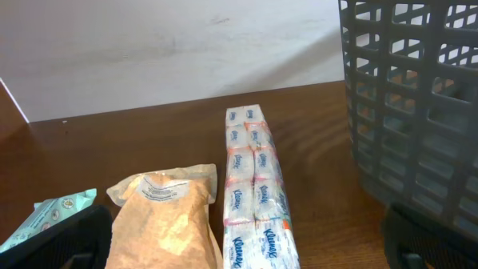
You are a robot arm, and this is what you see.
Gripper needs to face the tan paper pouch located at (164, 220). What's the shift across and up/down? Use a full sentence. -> Getting the TCP in line with the tan paper pouch located at (164, 220) takes 4.1 inches left and 6.1 inches down.
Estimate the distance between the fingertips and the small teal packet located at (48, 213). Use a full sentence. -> The straight-line distance between the gripper tips and the small teal packet located at (48, 213) is 12.3 inches.
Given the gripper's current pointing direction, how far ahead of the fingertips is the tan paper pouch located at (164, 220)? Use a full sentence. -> Moving straight along its axis, the tool tip reaches the level of the tan paper pouch located at (164, 220) after 5.7 inches.
